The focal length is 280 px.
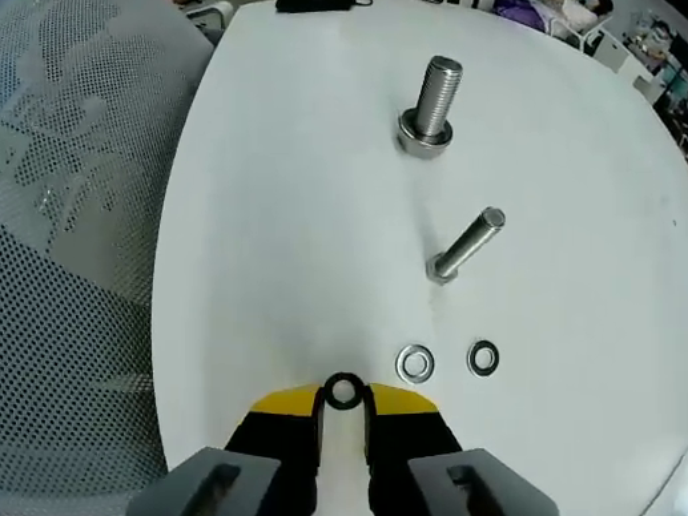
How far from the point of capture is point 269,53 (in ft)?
0.744

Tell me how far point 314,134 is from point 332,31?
0.193 metres

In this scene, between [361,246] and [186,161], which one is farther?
[186,161]

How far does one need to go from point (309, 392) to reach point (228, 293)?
73 millimetres

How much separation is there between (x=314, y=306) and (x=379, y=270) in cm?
3.8

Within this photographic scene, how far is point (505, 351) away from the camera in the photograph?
13.1 centimetres

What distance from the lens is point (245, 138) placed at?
0.585 ft

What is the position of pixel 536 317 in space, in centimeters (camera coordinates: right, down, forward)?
(11.7, 3.5, 13.8)

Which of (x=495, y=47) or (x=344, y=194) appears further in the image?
(x=495, y=47)

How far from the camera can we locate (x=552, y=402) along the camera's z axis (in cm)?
11.9

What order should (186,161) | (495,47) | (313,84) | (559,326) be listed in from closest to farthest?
(559,326) → (186,161) → (313,84) → (495,47)

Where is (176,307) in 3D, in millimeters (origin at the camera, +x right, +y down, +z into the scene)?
(-93, 28, 135)

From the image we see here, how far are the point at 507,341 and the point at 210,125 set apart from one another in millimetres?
252

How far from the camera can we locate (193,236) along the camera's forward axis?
5.93 inches

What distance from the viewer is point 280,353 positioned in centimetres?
12.9

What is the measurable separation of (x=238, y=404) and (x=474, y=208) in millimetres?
175

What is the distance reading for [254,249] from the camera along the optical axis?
0.148 metres

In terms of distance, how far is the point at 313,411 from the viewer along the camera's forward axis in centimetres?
8.2

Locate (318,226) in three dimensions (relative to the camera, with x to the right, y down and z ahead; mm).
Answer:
(-14, -17, 154)

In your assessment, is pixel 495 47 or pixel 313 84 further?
pixel 495 47

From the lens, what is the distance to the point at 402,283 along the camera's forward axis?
0.471ft

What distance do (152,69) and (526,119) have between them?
36.3 centimetres

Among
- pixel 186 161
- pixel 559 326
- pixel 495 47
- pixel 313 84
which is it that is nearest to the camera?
pixel 559 326
